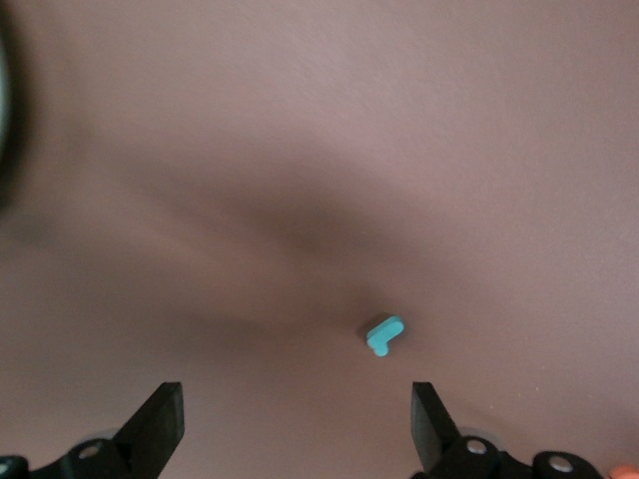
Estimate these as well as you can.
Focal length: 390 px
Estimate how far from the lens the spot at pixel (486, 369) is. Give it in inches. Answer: 10.2 inches
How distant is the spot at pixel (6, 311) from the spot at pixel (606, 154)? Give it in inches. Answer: 14.9 inches
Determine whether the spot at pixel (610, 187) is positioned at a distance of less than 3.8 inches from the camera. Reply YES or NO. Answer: NO
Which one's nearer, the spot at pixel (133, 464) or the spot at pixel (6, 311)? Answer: the spot at pixel (133, 464)
